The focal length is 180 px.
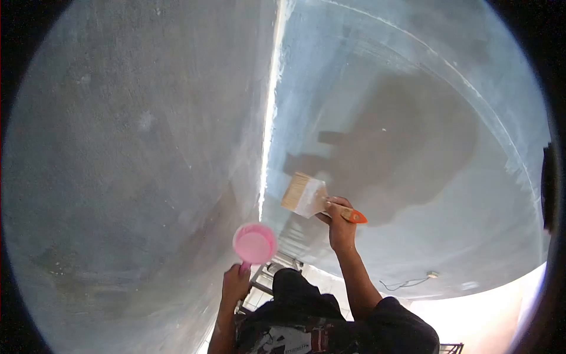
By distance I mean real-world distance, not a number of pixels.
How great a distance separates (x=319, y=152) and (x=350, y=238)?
1.145ft

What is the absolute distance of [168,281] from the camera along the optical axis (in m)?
0.41

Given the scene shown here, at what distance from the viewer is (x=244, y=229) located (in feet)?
1.91

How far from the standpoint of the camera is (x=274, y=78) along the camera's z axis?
0.47 metres

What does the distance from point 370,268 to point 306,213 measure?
121.3 cm

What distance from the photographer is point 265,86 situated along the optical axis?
472mm

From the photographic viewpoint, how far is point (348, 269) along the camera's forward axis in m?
0.38

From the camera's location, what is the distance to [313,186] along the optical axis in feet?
1.45

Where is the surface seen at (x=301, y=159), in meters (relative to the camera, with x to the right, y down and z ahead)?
(0.091, -0.112, 0.707)

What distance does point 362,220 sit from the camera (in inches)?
14.77

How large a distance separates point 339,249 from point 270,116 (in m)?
0.48

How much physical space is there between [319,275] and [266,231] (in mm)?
1905

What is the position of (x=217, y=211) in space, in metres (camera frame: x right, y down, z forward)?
(-0.206, 0.080, 0.595)

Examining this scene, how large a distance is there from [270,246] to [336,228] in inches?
11.50

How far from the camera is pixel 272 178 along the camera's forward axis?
0.93 m

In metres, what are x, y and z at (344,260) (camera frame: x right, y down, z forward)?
(0.155, 0.170, 0.386)

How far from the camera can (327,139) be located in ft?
1.89
